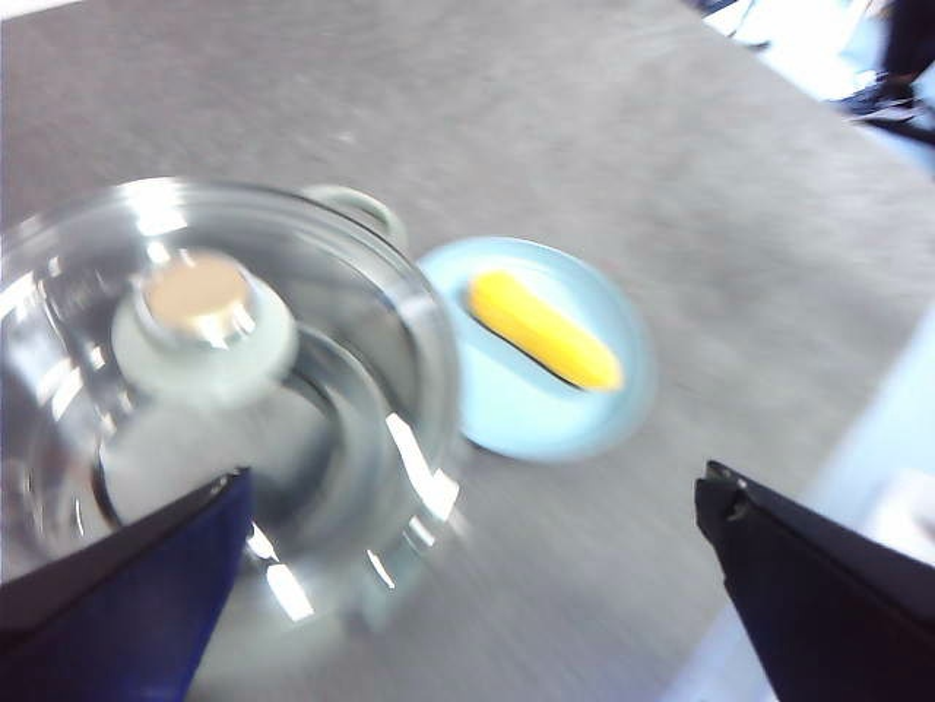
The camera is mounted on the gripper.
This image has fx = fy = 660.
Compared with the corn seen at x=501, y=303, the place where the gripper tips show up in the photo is lower.
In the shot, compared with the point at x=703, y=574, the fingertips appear higher.
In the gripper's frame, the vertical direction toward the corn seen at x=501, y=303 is down.
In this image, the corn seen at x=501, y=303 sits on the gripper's right.
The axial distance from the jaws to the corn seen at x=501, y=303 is 36.7 centimetres.
